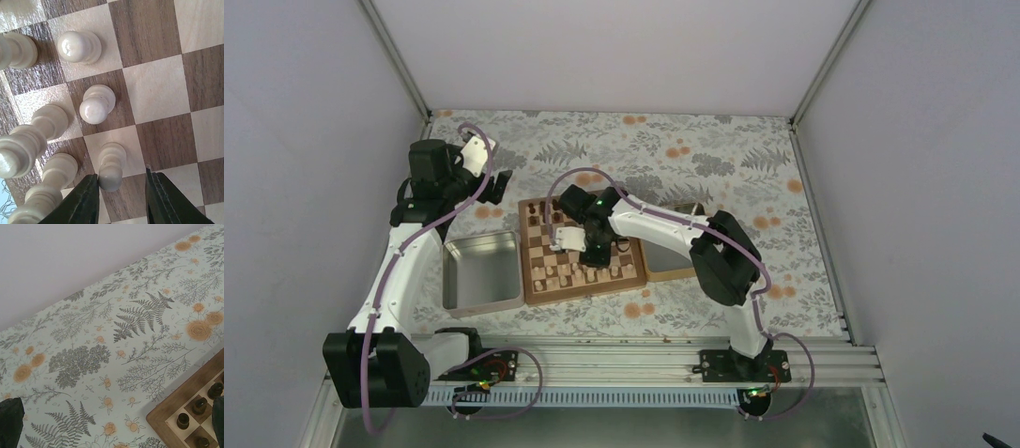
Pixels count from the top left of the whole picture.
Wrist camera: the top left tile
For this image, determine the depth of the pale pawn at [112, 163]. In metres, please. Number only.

0.099

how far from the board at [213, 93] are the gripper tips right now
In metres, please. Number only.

0.064

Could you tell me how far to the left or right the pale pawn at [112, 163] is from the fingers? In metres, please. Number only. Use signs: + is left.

0.007

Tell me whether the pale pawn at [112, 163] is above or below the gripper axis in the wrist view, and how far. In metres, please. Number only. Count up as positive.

0.007

